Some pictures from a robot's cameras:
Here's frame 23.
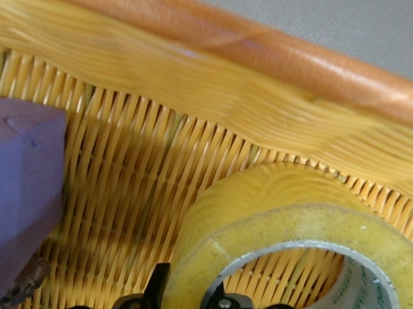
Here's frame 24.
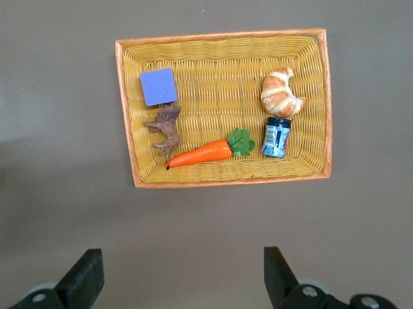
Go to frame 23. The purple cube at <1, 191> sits 0.113 metres from the camera.
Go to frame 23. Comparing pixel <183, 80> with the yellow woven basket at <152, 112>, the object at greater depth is the yellow woven basket at <152, 112>.
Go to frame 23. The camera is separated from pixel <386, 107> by 0.083 metres.
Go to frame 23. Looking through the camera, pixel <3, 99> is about 0.148 metres away.
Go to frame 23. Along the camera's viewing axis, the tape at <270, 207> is 0.111 metres out.
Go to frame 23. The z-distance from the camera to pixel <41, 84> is 0.152 metres.
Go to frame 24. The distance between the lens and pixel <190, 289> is 0.610 metres.
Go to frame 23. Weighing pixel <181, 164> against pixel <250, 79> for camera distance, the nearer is pixel <250, 79>.
